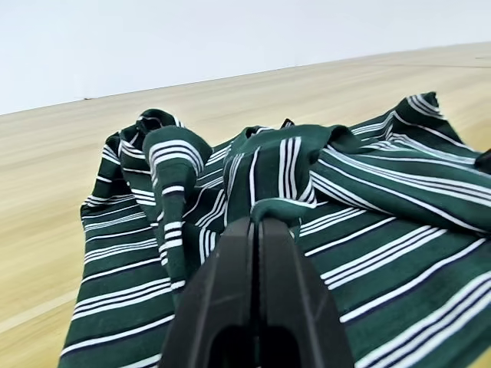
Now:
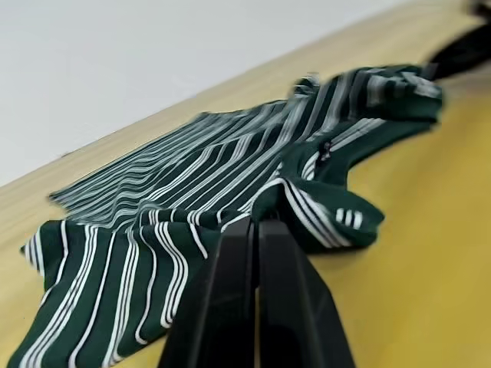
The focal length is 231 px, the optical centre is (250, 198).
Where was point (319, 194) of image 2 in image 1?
moved
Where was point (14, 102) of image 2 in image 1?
[45, 38]
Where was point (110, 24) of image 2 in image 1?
out of view
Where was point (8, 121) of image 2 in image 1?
[35, 55]
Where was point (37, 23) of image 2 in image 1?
out of view
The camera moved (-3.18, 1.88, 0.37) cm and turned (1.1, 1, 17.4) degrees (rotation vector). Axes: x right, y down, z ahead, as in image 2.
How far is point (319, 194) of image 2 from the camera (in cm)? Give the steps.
In image 1: it moved, so can't triangulate
Depth ≈ 10.8 cm
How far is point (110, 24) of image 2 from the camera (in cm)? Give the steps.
In image 1: out of view, so can't triangulate
Depth ≈ 53.4 cm
